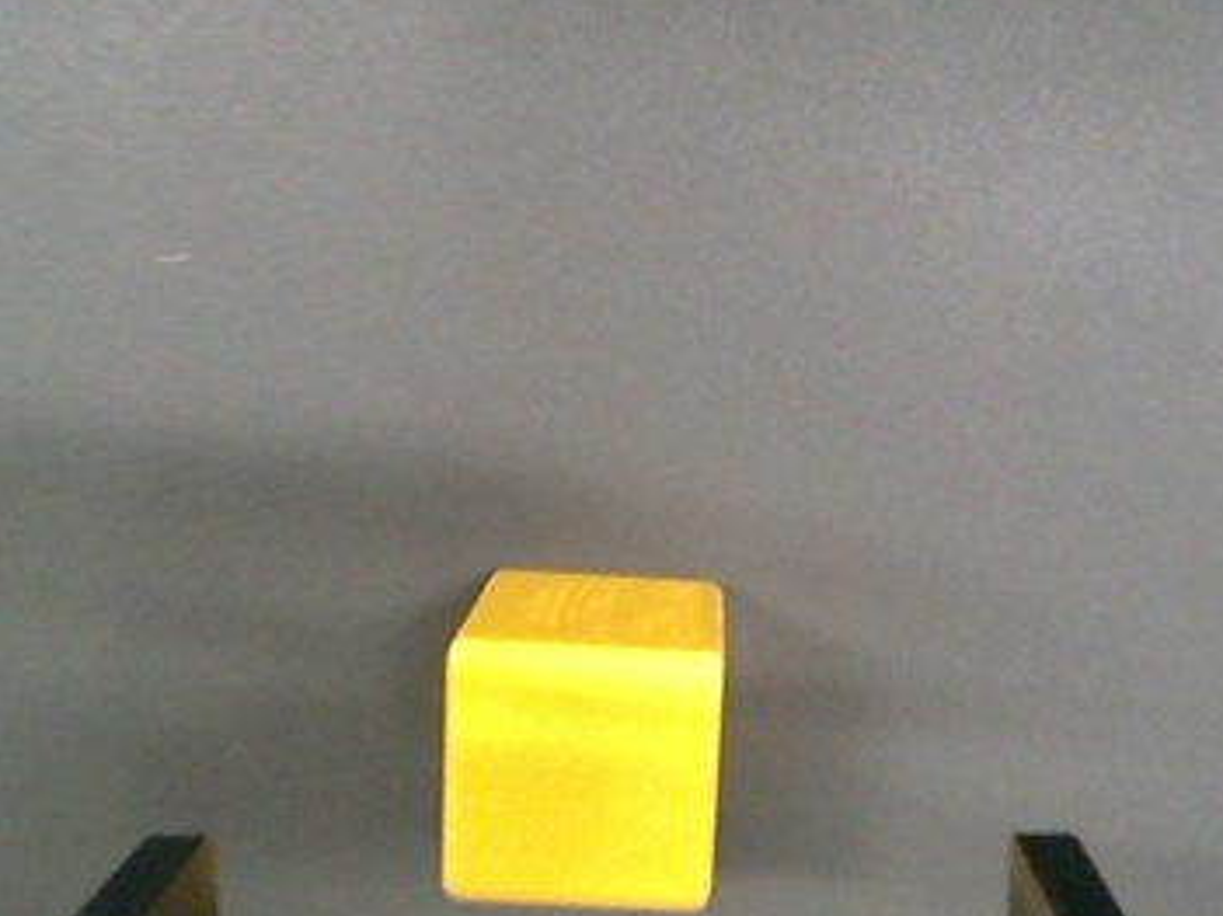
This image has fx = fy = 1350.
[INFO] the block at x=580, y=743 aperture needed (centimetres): 5.0
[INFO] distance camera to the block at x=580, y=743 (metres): 0.240
